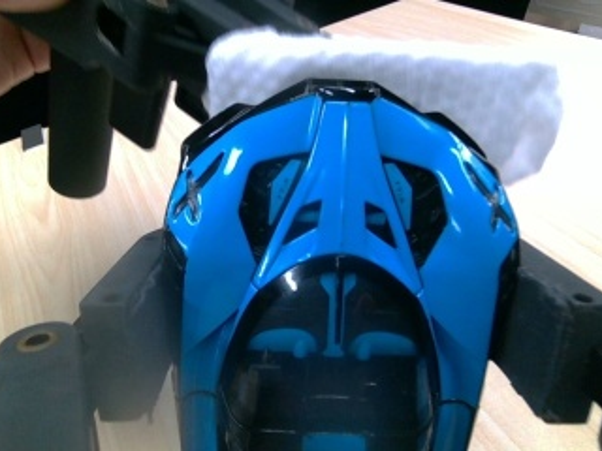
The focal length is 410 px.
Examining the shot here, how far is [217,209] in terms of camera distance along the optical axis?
0.07 m

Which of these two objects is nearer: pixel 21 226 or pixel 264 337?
pixel 264 337

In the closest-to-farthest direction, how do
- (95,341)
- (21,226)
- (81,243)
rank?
(95,341) < (81,243) < (21,226)

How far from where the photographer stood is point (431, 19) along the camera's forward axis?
0.50 m

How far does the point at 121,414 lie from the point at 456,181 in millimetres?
68

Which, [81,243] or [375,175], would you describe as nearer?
[375,175]

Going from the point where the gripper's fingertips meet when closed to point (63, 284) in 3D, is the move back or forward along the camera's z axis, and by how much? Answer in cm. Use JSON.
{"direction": "forward", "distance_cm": 14.8}

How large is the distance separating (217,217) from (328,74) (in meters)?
0.04

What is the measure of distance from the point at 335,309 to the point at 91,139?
0.14 meters

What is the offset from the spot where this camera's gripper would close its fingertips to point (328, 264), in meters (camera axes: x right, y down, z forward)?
(-0.001, 0.000, -0.046)

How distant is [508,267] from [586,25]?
1890 millimetres

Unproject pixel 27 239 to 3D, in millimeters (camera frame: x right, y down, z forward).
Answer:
(-206, 11, 300)

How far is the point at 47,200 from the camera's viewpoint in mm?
334

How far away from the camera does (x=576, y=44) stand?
408 mm

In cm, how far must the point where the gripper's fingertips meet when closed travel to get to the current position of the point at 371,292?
4.5

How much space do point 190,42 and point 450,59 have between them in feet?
0.18

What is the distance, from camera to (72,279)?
0.26 m

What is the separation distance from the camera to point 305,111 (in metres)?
0.07

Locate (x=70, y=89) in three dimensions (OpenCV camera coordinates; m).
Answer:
(-0.083, -0.049, 0.144)

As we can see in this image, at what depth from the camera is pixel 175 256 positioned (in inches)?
2.83

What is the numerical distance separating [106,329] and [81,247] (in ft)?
0.84

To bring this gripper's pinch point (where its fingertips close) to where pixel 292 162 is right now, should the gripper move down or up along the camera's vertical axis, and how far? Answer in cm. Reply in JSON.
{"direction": "up", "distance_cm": 1.7}

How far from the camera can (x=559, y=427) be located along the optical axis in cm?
16.9

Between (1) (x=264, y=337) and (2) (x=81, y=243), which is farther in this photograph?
(2) (x=81, y=243)

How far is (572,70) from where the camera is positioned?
1.220ft

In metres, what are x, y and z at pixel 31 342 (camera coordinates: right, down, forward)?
(-0.040, 0.017, 0.059)

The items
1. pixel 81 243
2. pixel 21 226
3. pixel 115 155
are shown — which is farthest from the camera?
pixel 115 155
